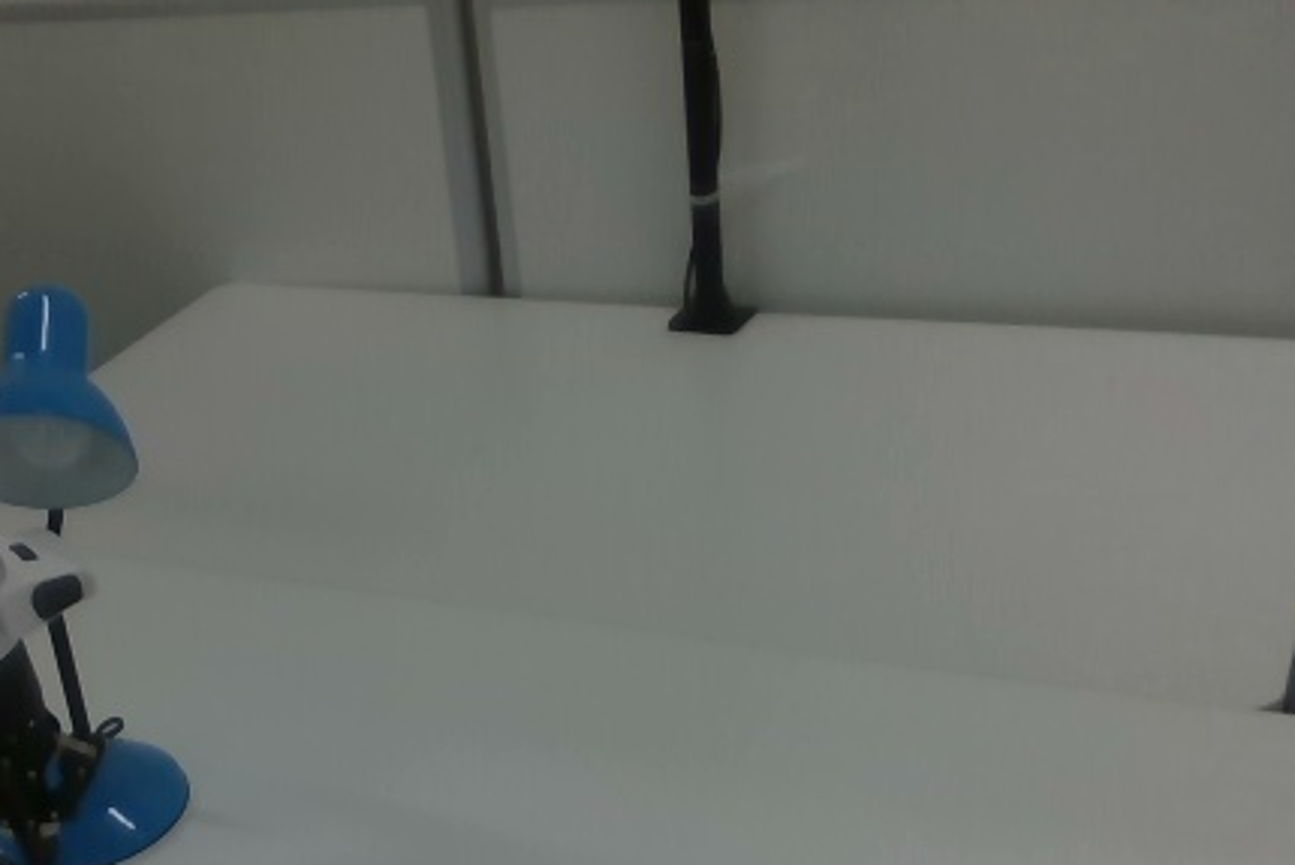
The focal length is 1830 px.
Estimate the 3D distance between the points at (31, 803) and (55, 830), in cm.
3.8
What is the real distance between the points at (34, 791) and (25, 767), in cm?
2.1
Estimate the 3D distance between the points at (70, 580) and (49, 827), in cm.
18.1
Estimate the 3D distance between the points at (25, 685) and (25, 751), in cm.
4.9
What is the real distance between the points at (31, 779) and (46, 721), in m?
0.042
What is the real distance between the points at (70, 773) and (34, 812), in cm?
4.6
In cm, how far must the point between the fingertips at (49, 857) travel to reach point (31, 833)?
2.4
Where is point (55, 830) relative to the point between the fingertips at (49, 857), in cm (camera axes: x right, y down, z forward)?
1.0, -2.0, -2.7
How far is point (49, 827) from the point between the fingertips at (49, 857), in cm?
3.8
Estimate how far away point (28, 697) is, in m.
1.084
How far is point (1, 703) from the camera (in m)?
1.066
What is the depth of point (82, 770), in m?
1.108
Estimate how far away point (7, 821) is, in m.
1.151
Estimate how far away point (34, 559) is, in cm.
106.3
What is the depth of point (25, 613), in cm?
104.9
